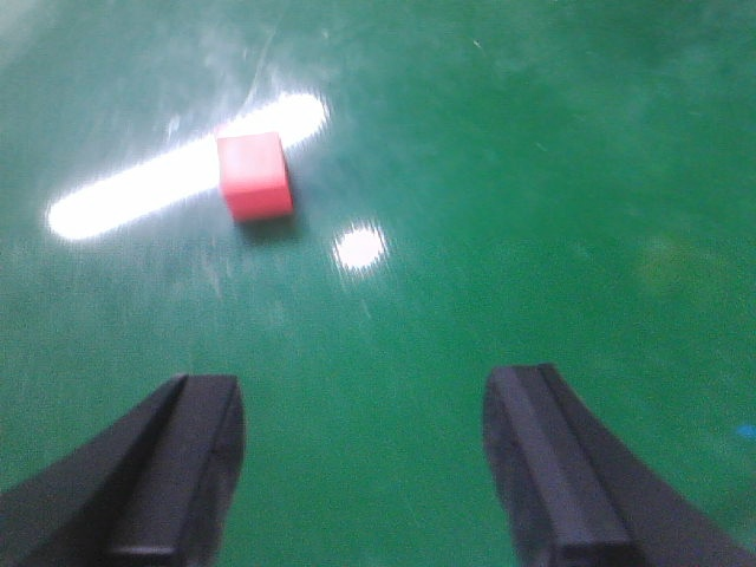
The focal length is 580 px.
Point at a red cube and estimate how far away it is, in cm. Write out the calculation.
Position in the image: (254, 177)
Edges: (247, 135), (260, 220)
Size in the image = √((260 − 247)² + (220 − 135)²) = 86 px
True size ≈ 5.1 cm
Depth = focal length × true size ÷ size in the image = 580 × 5.1 ÷ 86 = 34.4 cm
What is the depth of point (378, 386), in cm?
30.6
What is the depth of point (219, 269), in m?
0.333
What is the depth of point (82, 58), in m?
0.387
